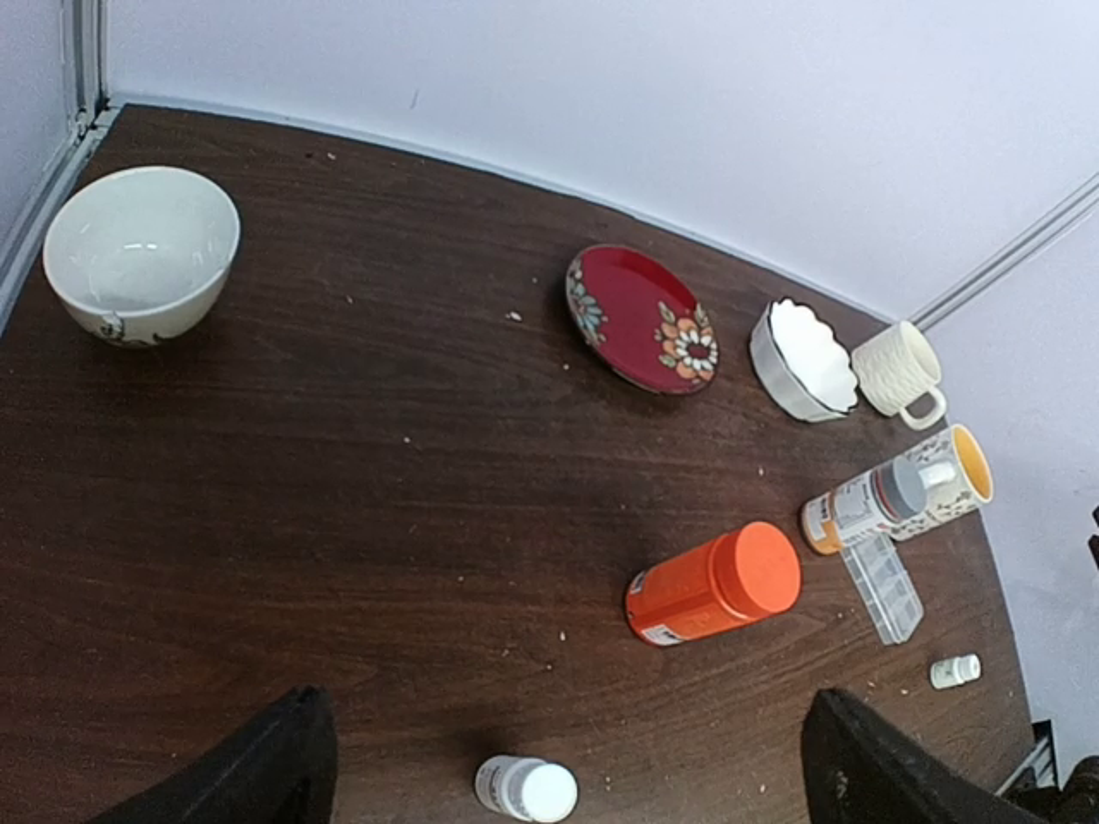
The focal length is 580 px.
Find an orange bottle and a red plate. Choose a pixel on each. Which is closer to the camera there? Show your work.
Orange bottle: pixel (739, 579), depth ~ 28.1 cm
Red plate: pixel (631, 308), depth ~ 49.7 cm
Depths: 28.1 < 49.7
Closer: orange bottle
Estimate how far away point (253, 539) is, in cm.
27.4
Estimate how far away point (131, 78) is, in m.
0.351
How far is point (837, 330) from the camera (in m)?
0.706
